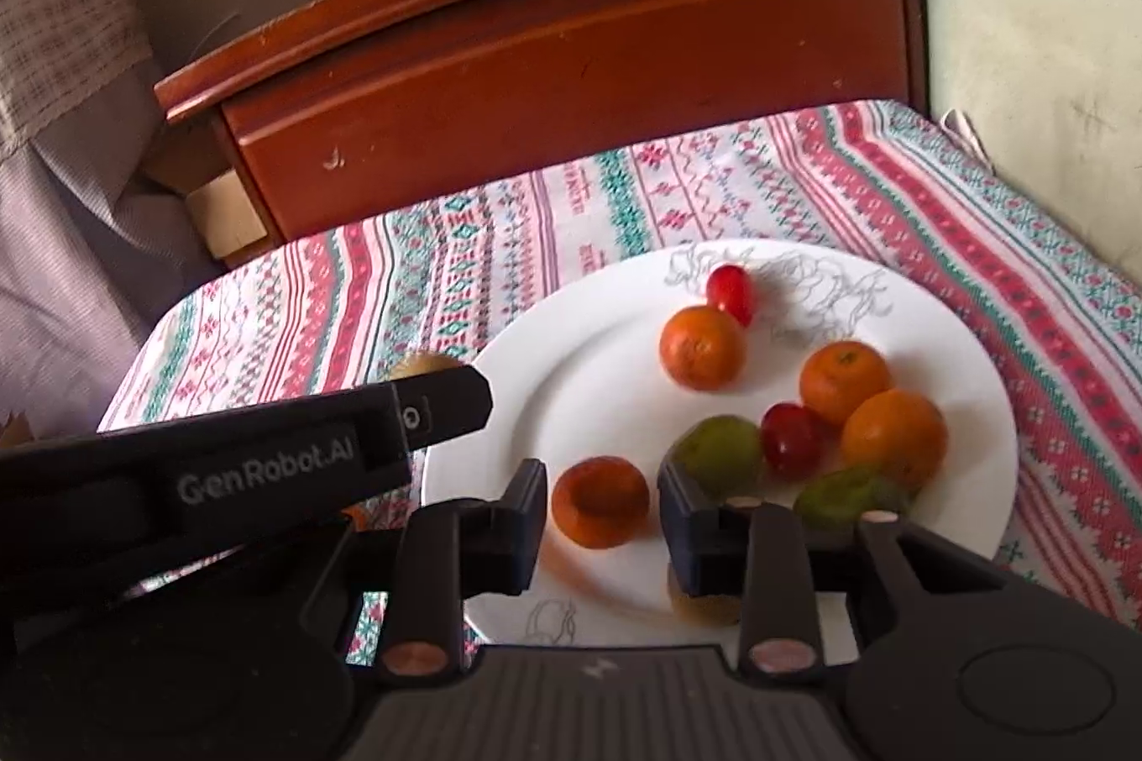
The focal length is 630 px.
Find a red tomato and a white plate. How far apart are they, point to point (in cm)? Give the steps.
Red tomato: pixel (730, 288), depth: about 24.3 cm
White plate: pixel (580, 386), depth: about 24.6 cm
Gap across the image: about 7.0 cm
Depth gap = 24.6 - 24.3 = 0.3 cm
Distance = sqrt(gap across the image^2 + depth gap^2) = sqrt(7.0^2 + 0.3^2) = 7.0 cm
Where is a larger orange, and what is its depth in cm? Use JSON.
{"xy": [898, 428], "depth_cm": 16.1}
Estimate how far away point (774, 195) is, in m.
0.323
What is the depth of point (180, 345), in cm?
36.5
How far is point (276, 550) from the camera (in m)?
0.076
